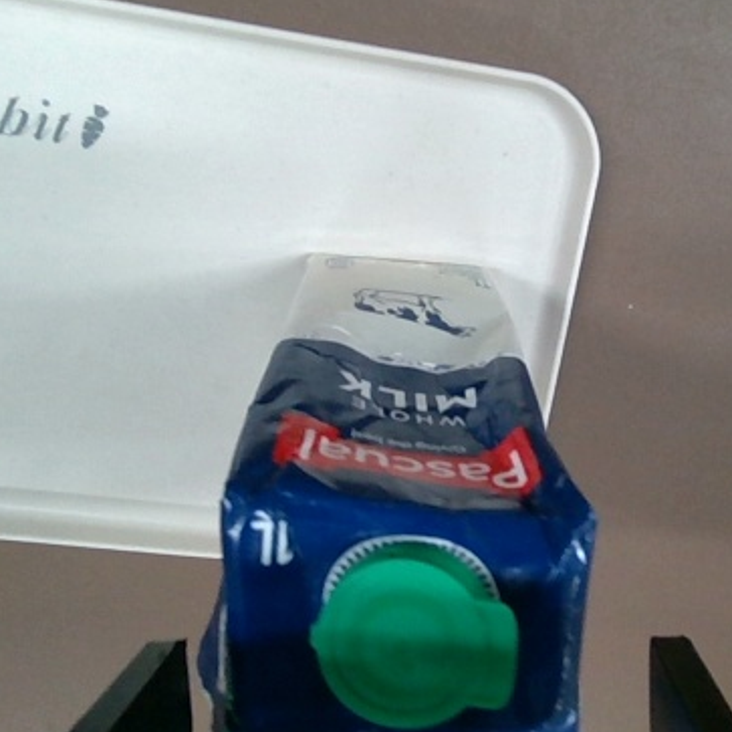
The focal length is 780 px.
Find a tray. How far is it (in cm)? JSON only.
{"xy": [83, 192], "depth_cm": 29.6}
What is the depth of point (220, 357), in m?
0.32
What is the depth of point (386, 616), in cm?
13.4
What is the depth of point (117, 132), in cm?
29.1
